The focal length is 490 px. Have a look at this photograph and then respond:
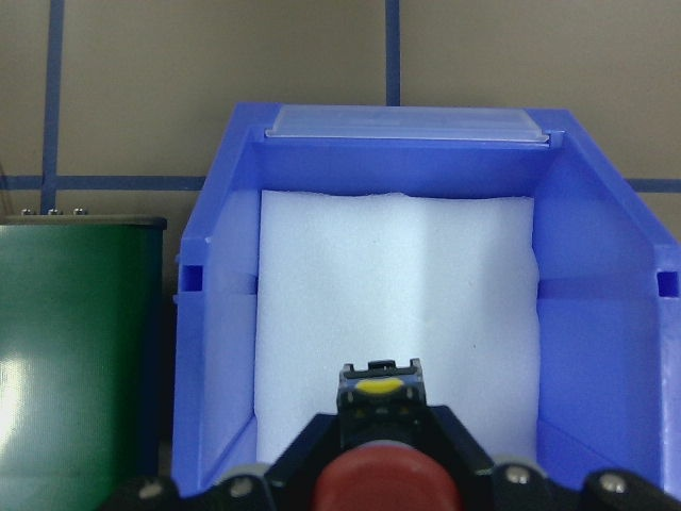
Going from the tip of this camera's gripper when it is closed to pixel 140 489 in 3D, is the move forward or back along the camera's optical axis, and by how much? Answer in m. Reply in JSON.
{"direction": "back", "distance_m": 0.054}

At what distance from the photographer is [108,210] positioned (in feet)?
1.091

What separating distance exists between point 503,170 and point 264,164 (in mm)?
141

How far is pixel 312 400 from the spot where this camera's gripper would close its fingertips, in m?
0.141

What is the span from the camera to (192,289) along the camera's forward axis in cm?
19.3

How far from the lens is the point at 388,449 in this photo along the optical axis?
0.396 ft

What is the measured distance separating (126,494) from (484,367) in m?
0.236

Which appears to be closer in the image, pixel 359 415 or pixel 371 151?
pixel 359 415

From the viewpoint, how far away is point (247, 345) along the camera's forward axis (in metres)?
0.277

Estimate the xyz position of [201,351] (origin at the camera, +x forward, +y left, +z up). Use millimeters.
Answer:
(191, 56, -39)

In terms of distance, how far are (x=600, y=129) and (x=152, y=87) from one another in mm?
313

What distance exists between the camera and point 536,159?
281mm

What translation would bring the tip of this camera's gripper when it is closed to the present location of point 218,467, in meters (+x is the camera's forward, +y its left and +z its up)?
(0.054, 0.067, -0.034)

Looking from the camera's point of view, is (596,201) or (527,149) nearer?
(596,201)

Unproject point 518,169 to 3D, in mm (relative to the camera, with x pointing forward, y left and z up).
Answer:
(289, -101, 48)

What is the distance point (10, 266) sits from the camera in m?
0.259

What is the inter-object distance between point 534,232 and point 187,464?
0.770 feet

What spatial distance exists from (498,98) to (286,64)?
15.0 cm

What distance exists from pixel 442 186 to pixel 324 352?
125mm

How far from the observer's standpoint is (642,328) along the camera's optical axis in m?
0.209

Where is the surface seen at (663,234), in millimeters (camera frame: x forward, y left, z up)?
(205, -133, 7)

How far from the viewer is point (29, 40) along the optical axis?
13.45 inches

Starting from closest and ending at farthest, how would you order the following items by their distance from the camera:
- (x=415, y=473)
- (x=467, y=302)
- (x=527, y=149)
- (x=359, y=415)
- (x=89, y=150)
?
(x=415, y=473) < (x=359, y=415) < (x=527, y=149) < (x=467, y=302) < (x=89, y=150)

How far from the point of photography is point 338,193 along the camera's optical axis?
310mm

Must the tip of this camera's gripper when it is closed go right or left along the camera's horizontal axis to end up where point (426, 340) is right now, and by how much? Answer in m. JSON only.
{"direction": "right", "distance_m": 0.037}

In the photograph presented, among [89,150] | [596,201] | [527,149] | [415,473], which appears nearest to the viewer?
[415,473]

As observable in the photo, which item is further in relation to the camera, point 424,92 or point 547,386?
point 424,92
